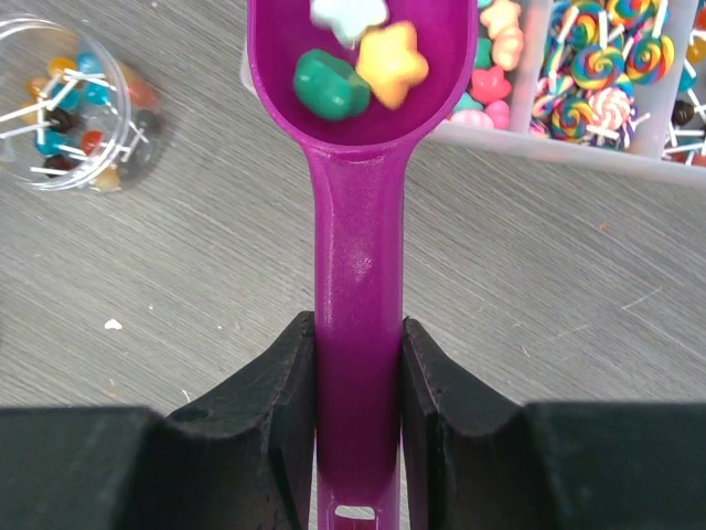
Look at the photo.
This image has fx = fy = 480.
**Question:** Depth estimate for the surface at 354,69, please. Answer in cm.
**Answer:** 13.6

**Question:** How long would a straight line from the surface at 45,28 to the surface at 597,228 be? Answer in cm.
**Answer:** 34.6

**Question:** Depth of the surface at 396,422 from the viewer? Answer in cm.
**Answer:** 12.2

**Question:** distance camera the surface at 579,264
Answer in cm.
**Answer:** 29.6

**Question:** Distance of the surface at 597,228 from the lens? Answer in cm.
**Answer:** 29.4

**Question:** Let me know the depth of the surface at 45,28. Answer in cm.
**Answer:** 27.4

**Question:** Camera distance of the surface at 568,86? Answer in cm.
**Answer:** 25.5

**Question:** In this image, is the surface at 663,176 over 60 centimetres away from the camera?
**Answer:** no

